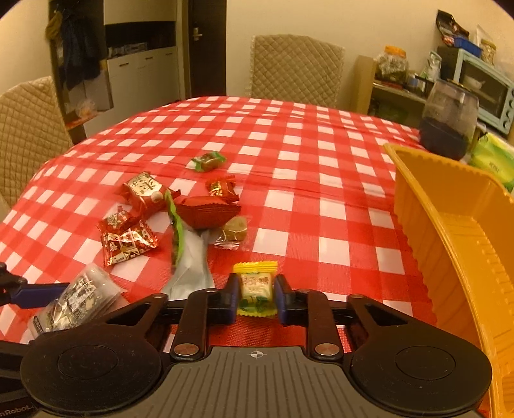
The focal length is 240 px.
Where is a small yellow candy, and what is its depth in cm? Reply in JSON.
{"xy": [257, 289], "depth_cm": 12.8}
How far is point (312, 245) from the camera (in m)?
0.201
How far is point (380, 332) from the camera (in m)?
0.060
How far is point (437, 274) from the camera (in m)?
0.140
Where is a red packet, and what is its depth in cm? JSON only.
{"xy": [145, 191], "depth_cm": 21.4}
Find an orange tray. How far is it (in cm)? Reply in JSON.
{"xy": [450, 206], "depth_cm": 23.2}
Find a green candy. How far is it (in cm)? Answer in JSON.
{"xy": [207, 161], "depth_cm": 27.8}
